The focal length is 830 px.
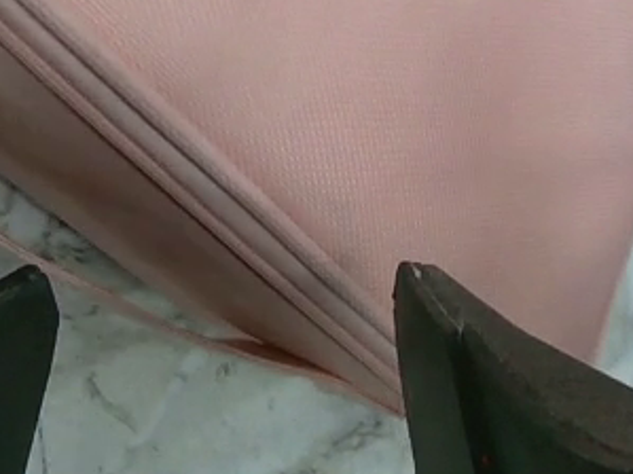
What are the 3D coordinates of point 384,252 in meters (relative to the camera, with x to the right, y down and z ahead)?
(0.014, 0.003, 0.176)

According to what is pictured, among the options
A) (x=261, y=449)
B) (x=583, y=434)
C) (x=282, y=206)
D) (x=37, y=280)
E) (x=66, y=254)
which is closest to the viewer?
(x=583, y=434)

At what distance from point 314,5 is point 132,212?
0.058m

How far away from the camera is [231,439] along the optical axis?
0.283 metres

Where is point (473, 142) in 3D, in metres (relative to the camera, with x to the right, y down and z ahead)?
(0.035, -0.022, 0.191)

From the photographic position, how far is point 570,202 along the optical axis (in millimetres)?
219

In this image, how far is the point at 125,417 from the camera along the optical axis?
0.254m

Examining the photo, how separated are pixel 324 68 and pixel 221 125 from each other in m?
0.026

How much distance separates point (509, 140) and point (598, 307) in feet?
0.215

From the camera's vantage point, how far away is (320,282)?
6.57 inches

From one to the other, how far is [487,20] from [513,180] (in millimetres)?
39

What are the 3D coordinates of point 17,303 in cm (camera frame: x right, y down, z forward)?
(-4.6, 1.0, 12.5)

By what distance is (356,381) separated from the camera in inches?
7.68

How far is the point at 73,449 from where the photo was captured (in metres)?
0.243

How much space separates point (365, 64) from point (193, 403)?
14.5cm

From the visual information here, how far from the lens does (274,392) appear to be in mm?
294

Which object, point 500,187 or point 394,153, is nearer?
point 394,153

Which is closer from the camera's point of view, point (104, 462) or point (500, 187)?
point (500, 187)

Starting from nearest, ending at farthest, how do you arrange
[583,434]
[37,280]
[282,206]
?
1. [583,434]
2. [37,280]
3. [282,206]

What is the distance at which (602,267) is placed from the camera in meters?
0.235

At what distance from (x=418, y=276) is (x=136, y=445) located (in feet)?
0.501

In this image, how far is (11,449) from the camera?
123 millimetres

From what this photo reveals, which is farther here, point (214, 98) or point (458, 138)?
point (458, 138)
